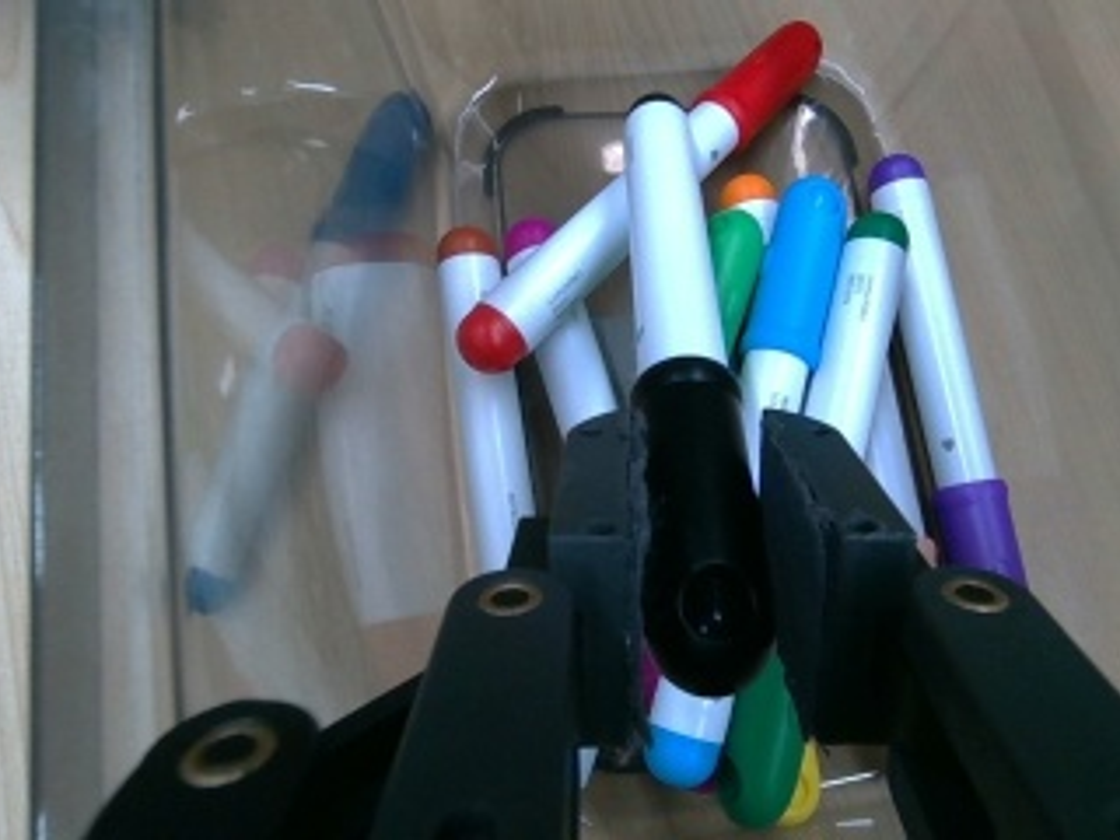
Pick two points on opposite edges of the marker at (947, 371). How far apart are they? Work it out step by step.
Real size: about 1.4 cm
Edge pixels: (914, 378), (972, 366)
Size in pixels = sqrt((972 - 914)^2 + (378 - 366)^2) = 59 px
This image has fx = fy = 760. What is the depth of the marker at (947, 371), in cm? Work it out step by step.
Depth = focal length * real size / size in pixels = 760 * 1.4 / 59 = 18.0 cm
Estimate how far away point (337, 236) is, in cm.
18.6
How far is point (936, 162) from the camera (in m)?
0.218
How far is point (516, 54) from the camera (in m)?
0.216
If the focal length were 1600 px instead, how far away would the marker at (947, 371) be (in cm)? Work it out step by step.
Depth = focal length * real size / size in pixels = 1600 * 1.4 / 59 = 38.0 cm
